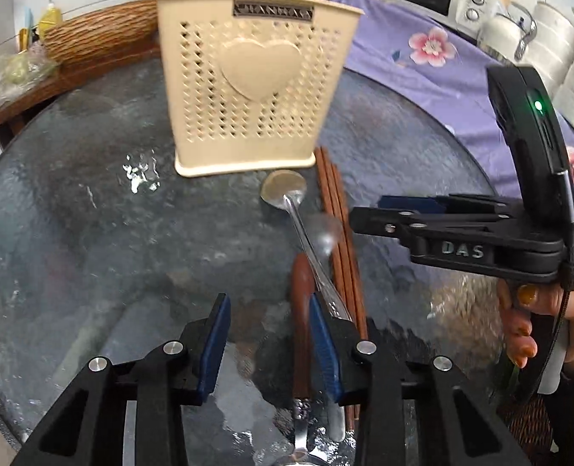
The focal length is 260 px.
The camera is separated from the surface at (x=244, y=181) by 22.5 centimetres.
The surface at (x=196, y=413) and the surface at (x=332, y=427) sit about 7.8 centimetres from each other.
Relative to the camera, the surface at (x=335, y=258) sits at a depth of 18.3 centimetres.
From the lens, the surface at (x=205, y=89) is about 15.5 centimetres away.
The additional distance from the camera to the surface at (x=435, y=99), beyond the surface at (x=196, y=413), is 45.9 centimetres.
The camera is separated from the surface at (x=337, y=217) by 20.7 centimetres.
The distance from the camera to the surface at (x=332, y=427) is 11.8 centimetres.
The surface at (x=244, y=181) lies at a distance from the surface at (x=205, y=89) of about 9.0 centimetres.
